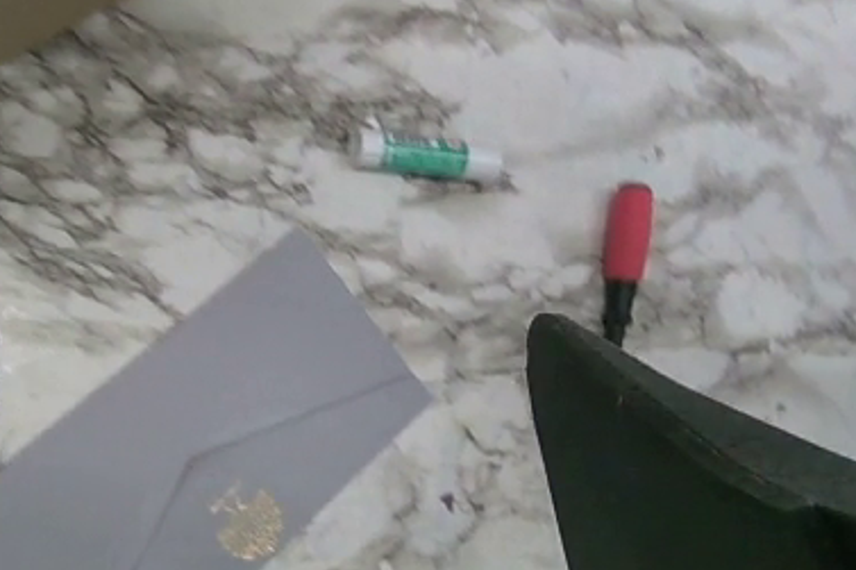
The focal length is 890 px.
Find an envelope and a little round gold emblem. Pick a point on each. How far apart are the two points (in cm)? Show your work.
Envelope: pixel (180, 462), depth ≈ 40.3 cm
Little round gold emblem: pixel (246, 525), depth ≈ 40.8 cm
Difference in the image plane ≈ 4.2 cm
Depth difference = 40.8 - 40.3 = 0.5 cm
Total distance = sqrt(difference in the image plane^2 + depth difference^2) = sqrt(4.2^2 + 0.5^2) = 4.2 cm
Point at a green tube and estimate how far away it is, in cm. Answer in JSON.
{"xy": [430, 153], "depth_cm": 47.0}
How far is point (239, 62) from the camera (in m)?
0.455
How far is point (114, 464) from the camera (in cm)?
39.4
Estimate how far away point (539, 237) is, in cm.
49.2
